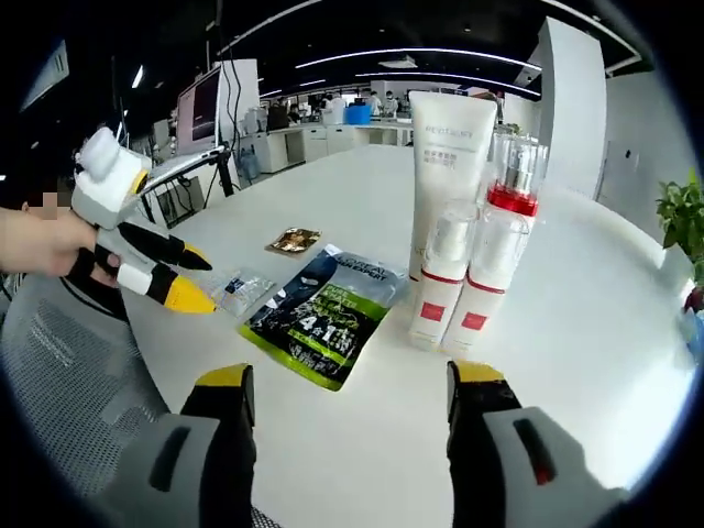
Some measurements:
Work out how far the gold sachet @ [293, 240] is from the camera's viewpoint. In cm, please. 33.2 cm
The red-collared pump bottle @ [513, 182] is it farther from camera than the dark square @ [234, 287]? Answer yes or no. No
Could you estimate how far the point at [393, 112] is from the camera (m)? 4.323 m
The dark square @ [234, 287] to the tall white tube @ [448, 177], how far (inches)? 9.9 in
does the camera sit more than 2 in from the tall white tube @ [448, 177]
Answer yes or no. Yes
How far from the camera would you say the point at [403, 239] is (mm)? 319 mm
